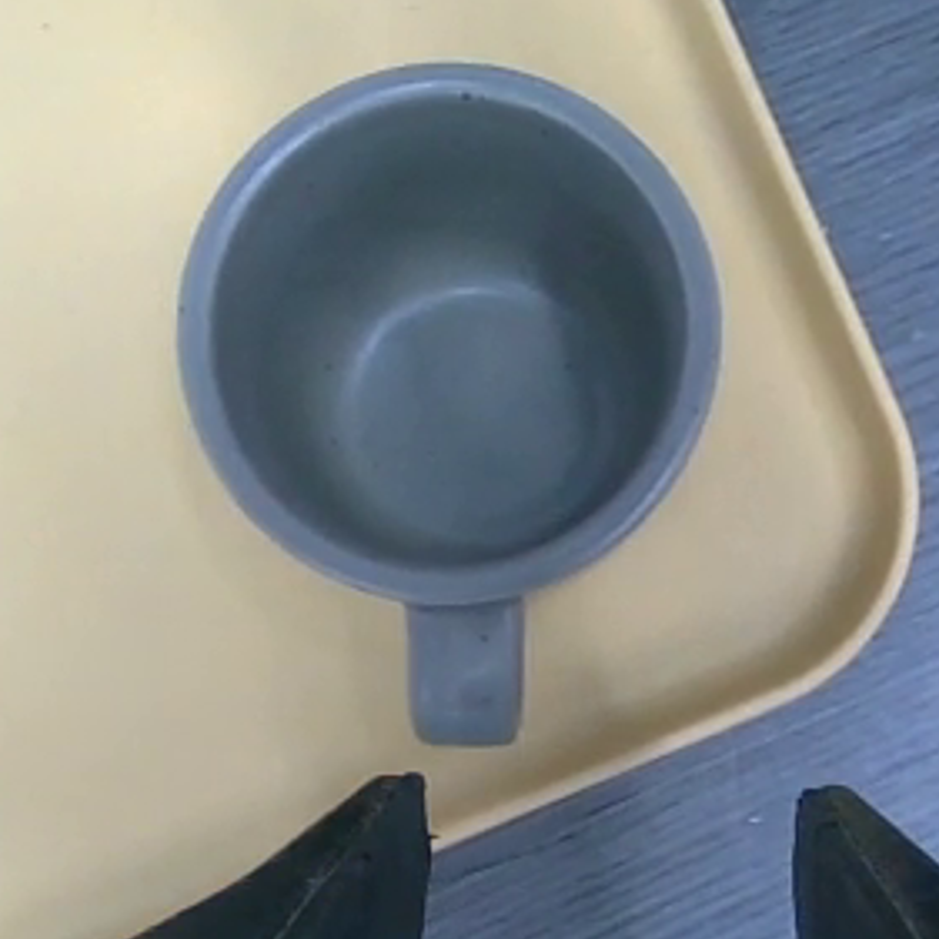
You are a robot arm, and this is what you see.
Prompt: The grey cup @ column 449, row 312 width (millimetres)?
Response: Around 65 mm

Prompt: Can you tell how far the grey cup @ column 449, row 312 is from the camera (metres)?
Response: Around 0.204 m

